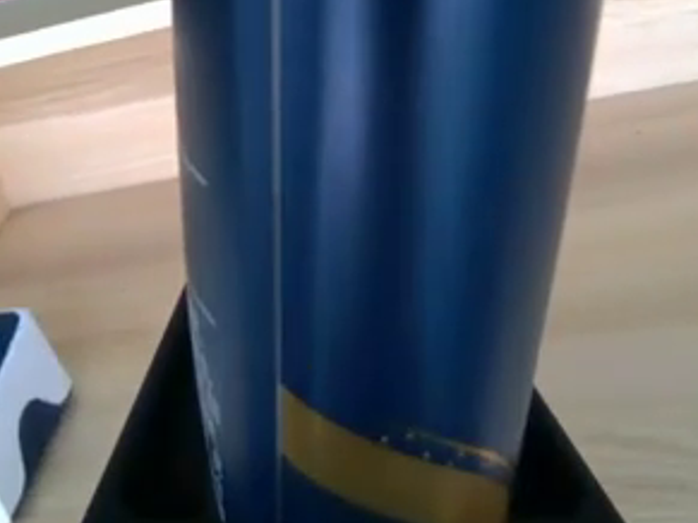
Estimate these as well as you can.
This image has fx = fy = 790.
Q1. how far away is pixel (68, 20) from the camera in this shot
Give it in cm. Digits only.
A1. 53.8

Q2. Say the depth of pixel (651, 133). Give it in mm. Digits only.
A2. 597

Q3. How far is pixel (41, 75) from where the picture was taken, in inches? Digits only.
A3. 25.3

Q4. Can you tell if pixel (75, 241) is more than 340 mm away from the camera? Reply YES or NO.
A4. YES

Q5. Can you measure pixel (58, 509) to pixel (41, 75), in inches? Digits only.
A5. 15.5

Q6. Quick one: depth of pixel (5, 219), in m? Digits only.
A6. 0.696

